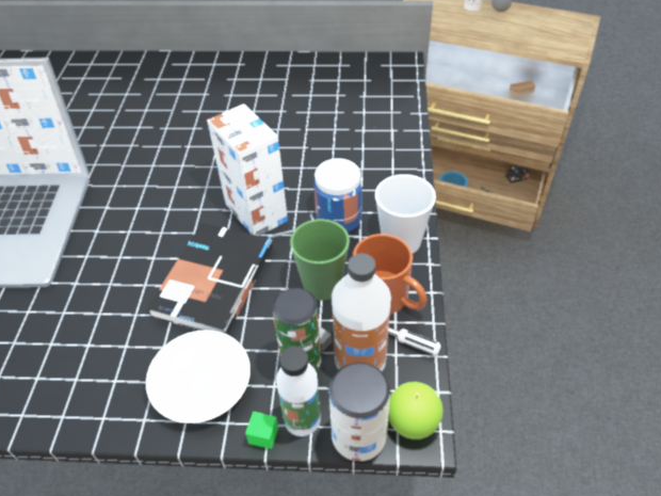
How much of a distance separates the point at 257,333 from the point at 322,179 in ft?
0.794

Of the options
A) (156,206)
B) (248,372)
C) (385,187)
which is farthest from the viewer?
(156,206)

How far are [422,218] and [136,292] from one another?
0.430 meters

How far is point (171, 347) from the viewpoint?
82.9 cm

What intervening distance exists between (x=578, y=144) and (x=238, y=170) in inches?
73.98

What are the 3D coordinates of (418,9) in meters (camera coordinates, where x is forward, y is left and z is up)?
(1.240, -0.175, 0.476)

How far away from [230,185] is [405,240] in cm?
27.9

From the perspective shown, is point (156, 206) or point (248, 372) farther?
point (156, 206)

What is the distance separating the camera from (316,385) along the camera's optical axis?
701 mm

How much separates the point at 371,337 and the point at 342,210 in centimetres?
25.8

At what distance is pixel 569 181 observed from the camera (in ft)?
7.415

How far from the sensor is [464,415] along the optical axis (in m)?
1.682

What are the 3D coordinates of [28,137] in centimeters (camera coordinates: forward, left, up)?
(101.5, 49.3, 18.1)

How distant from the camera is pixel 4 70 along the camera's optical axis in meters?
0.937

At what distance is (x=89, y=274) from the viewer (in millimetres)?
941

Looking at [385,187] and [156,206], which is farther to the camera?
[156,206]

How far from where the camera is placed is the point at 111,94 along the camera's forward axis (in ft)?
4.081

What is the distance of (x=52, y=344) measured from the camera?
0.862 meters

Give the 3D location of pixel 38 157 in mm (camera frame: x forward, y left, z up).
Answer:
(1041, 487, 151)

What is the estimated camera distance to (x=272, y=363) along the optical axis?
83.2 cm

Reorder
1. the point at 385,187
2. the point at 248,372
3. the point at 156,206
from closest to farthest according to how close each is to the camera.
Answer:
the point at 248,372, the point at 385,187, the point at 156,206

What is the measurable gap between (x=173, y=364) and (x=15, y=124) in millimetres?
492
